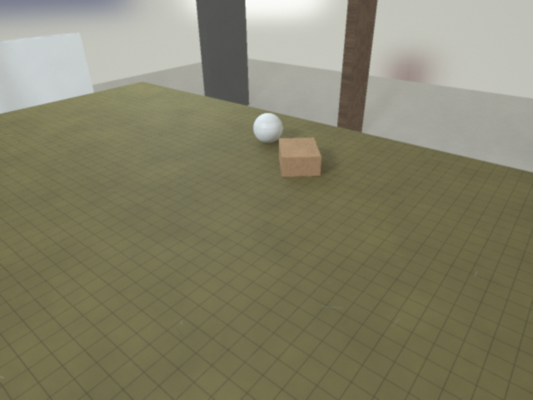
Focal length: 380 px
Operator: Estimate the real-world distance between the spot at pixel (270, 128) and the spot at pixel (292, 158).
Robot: 10.0 centimeters
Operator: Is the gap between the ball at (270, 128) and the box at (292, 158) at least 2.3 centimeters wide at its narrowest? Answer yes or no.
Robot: Yes
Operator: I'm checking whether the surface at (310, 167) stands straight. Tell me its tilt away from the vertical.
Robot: 0 deg
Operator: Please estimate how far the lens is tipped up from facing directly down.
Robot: 60 deg
